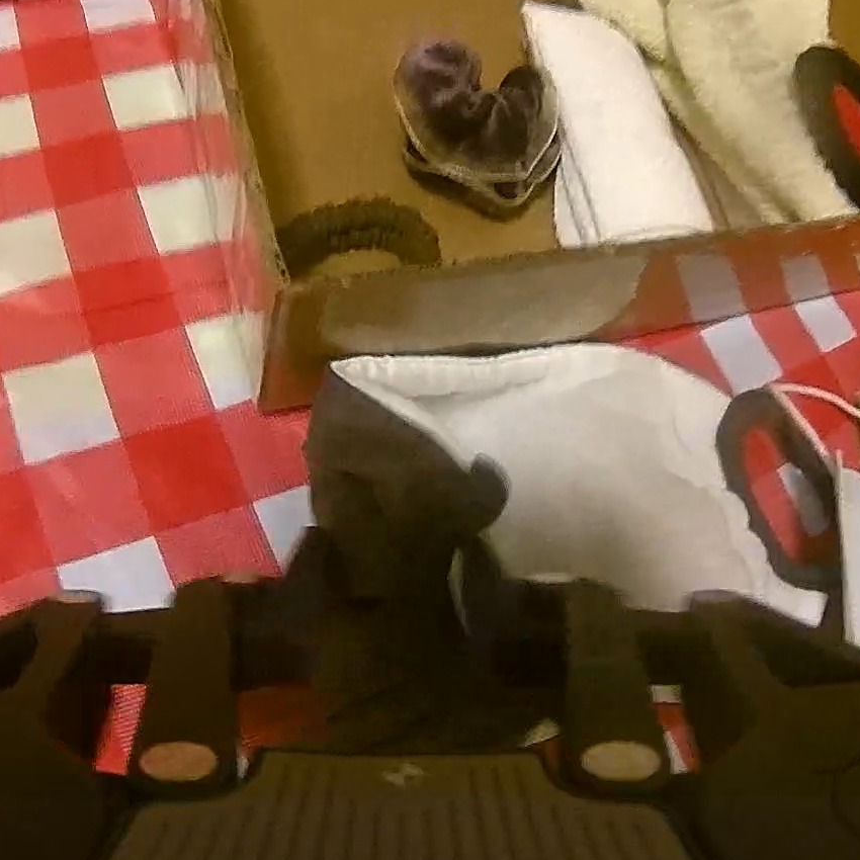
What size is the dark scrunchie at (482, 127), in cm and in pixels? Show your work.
Physical size ≈ 5.7 cm
Opposite edges: (468, 46), (492, 218)
Size in the image = sqrt((492 - 468)^2 + (218 - 46)^2) = 174 px
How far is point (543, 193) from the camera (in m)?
0.253
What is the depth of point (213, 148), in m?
0.187
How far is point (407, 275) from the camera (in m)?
0.152
